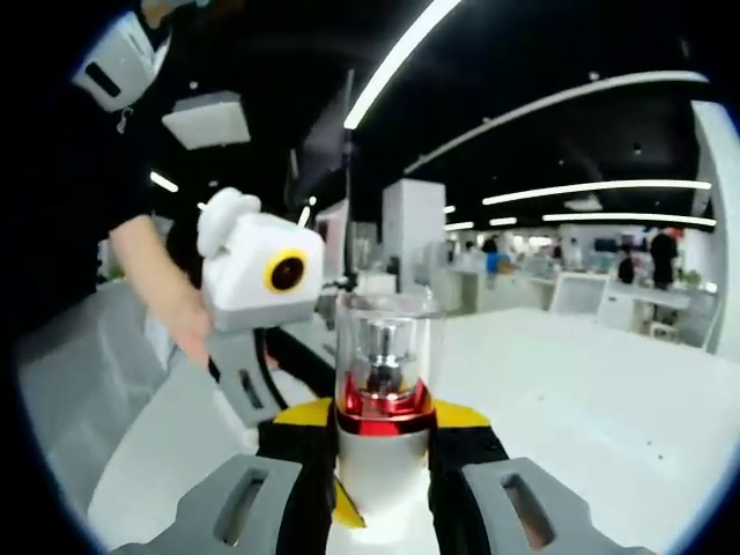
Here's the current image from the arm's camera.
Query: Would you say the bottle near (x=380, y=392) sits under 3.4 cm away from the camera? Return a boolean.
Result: False
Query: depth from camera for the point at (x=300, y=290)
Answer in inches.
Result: 5.6 in
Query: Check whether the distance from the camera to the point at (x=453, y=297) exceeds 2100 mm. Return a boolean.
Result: True
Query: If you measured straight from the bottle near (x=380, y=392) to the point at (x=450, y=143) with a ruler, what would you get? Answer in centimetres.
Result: 406.0 cm
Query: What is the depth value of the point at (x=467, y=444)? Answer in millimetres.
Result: 68 mm
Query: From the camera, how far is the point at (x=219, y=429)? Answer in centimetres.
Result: 21.7 cm
